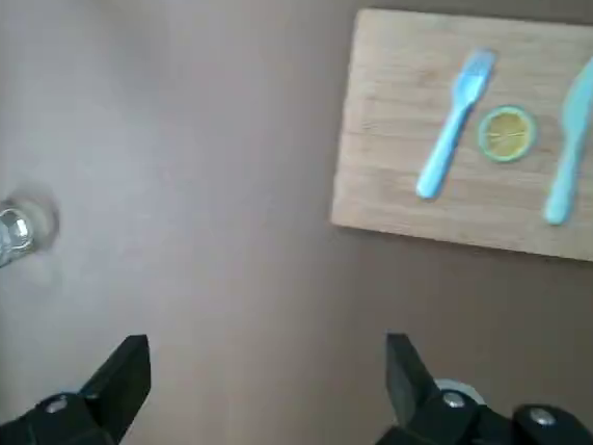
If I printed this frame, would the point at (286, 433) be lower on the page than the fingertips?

Yes

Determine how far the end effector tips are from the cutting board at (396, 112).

About 0.35 m

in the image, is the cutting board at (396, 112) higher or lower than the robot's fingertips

Higher

